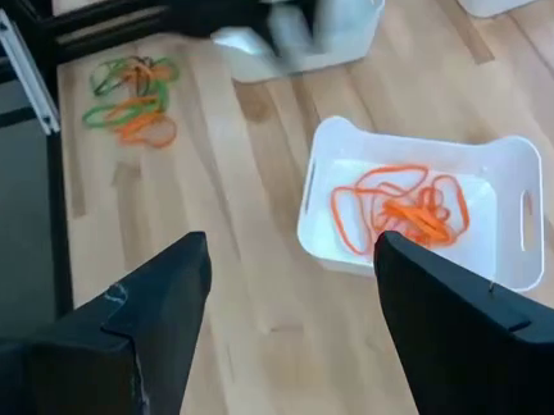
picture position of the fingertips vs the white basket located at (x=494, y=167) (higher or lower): Lower.
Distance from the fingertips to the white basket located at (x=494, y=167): 15 inches.
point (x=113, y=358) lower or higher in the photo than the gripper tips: Lower.
